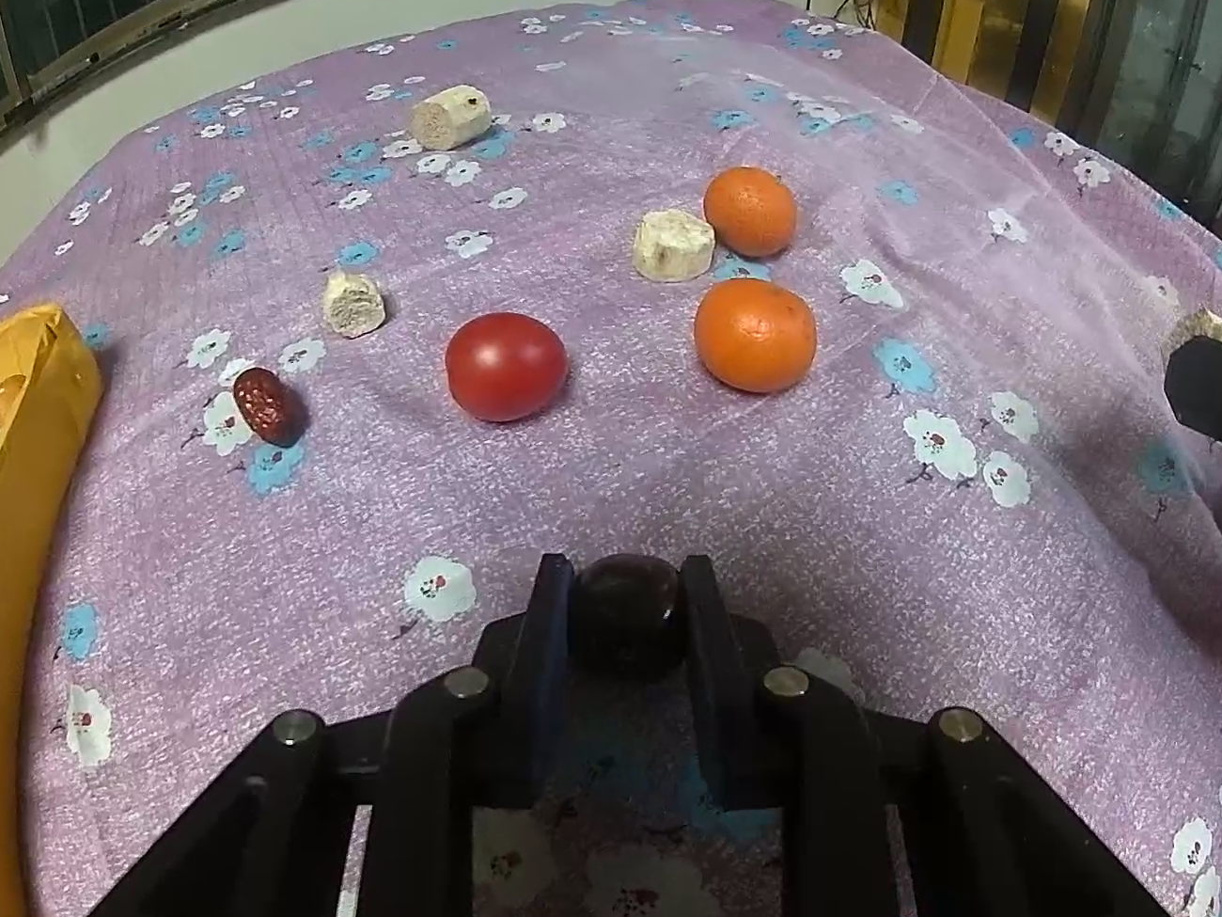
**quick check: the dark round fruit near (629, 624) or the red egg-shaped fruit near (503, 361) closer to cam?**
the dark round fruit

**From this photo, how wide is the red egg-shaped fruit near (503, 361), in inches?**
roughly 1.2 inches

